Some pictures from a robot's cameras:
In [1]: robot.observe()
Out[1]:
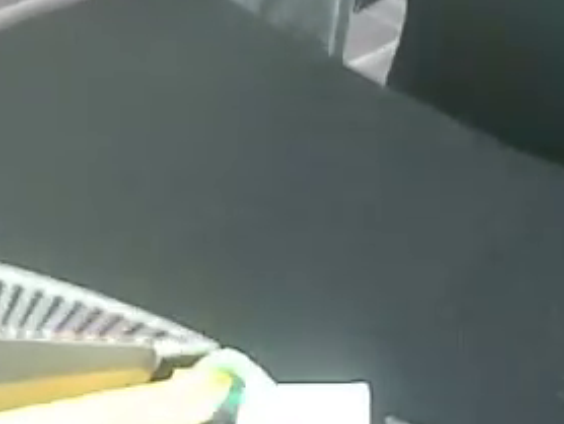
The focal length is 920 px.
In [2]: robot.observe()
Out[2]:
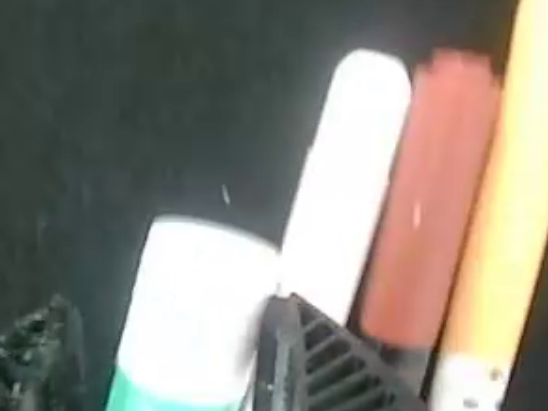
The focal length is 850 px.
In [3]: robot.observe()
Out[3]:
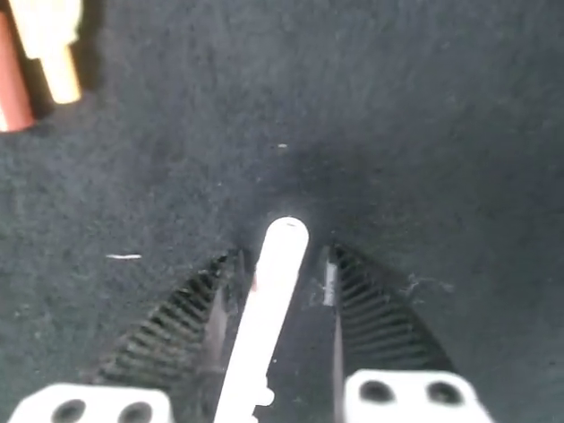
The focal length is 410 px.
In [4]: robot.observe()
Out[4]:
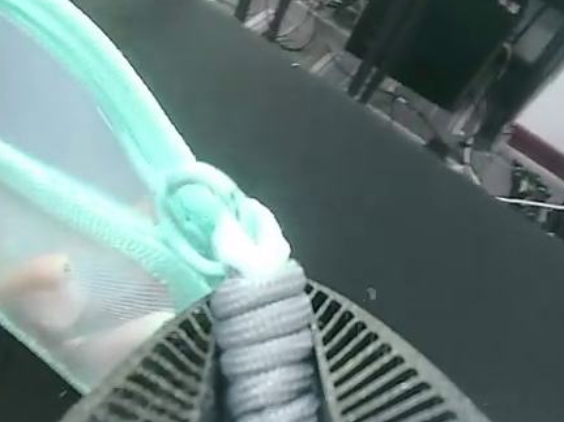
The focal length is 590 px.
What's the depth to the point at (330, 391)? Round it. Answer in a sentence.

The point at (330, 391) has a depth from the camera of 9 centimetres.

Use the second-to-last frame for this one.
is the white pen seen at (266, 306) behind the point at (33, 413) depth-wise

yep

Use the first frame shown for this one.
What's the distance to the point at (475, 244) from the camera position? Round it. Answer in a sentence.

From where the picture was taken, the point at (475, 244) is about 55 centimetres away.

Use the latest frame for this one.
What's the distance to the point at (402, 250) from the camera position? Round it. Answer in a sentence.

The z-distance from the camera to the point at (402, 250) is 45 centimetres.

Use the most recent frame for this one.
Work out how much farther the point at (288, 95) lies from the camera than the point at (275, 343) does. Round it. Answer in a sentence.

Compared with the point at (275, 343), the point at (288, 95) is farther from the lens by 41 centimetres.

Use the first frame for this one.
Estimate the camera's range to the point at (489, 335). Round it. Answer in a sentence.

Seen from the camera, the point at (489, 335) lies at a depth of 49 centimetres.

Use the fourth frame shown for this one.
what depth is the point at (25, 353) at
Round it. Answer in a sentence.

Along the camera's viewing axis, the point at (25, 353) is 31 centimetres out.

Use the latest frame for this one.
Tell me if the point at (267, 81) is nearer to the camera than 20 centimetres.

nope

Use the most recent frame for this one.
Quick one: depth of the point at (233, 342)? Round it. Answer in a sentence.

From the lens, the point at (233, 342) is about 11 centimetres away.

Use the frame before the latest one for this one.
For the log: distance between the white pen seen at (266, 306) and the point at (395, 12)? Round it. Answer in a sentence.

The vector from the white pen seen at (266, 306) to the point at (395, 12) has a length of 9 centimetres.

